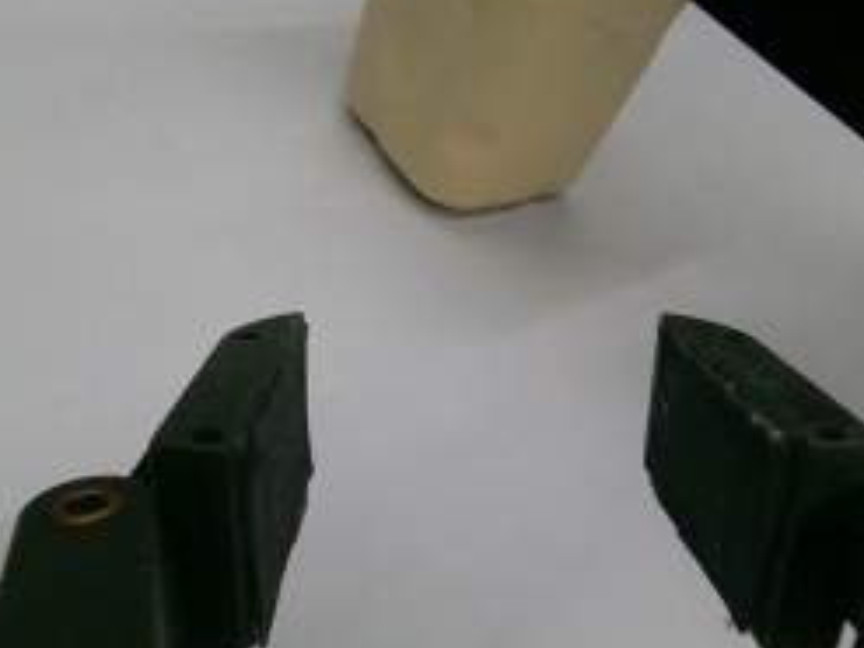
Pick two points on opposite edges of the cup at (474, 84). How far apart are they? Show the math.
True span ≈ 10.5 cm
Opposite edges: (348, 84), (638, 84)
Span in pixels = 638 − 348 = 290 px
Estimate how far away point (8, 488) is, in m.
0.17
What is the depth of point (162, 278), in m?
0.22
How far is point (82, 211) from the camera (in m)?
0.23
